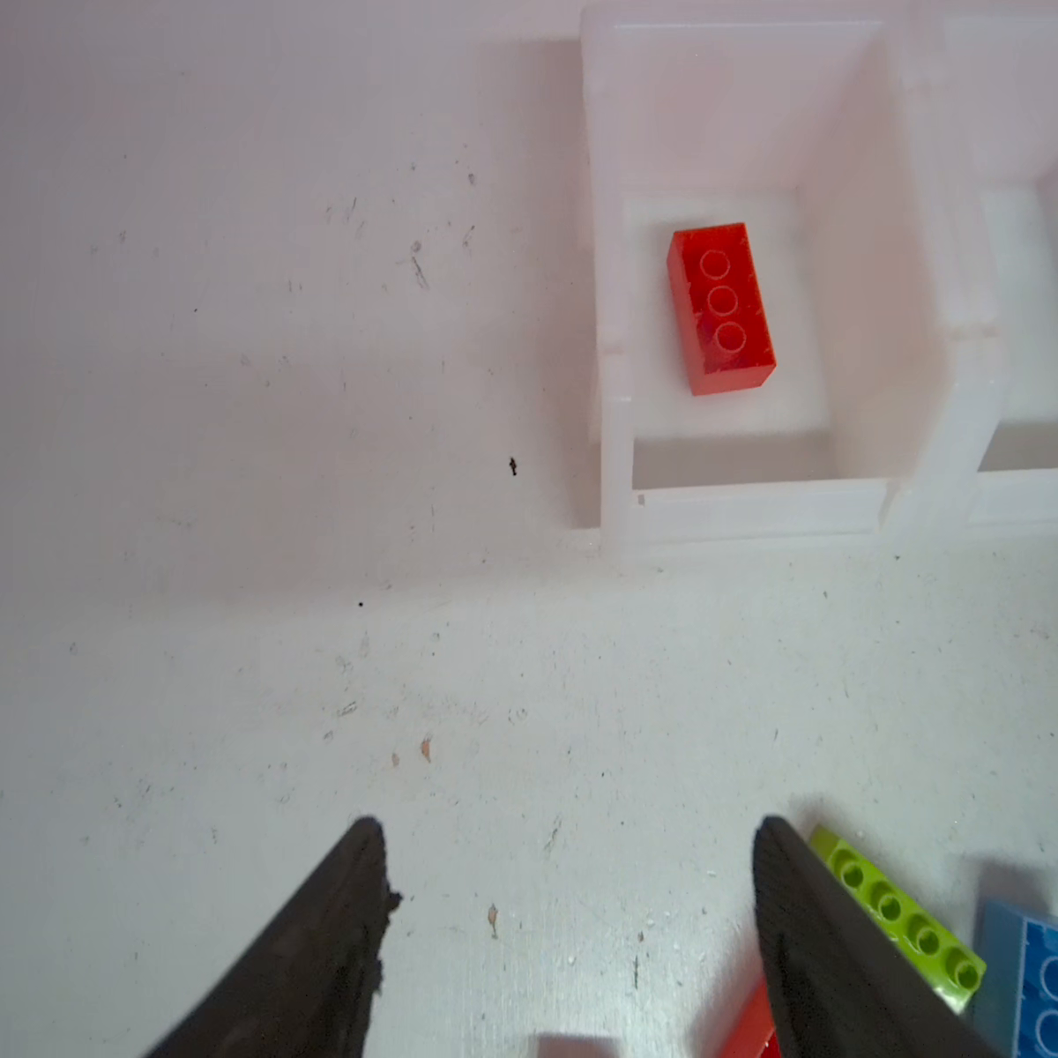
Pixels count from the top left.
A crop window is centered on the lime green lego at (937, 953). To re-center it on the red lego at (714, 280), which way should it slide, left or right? left
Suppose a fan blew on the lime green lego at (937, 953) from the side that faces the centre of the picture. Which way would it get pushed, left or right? right
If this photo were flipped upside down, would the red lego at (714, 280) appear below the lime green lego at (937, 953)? yes
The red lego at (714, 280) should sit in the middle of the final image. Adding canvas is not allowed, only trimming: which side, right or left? left
